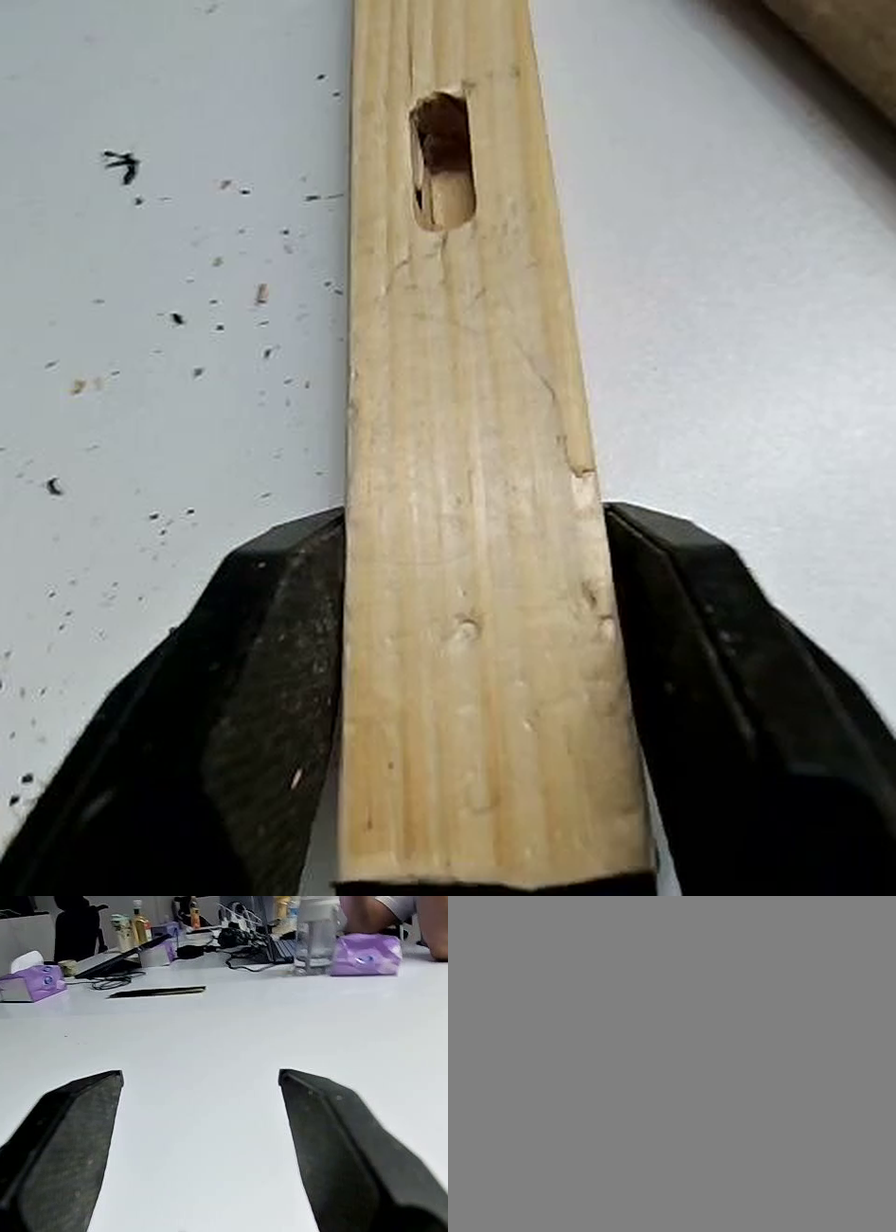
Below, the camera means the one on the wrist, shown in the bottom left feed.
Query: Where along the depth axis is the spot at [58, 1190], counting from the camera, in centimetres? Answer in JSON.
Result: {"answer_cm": 6.0}
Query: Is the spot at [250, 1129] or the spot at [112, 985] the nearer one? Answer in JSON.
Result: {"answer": "spot at [250, 1129]"}
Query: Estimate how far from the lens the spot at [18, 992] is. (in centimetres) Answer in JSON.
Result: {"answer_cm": 62.7}
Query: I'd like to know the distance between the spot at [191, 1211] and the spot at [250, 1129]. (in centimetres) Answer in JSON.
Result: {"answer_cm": 8.0}
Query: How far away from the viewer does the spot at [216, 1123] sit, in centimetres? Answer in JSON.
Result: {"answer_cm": 24.1}
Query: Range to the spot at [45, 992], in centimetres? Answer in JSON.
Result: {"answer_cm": 65.3}
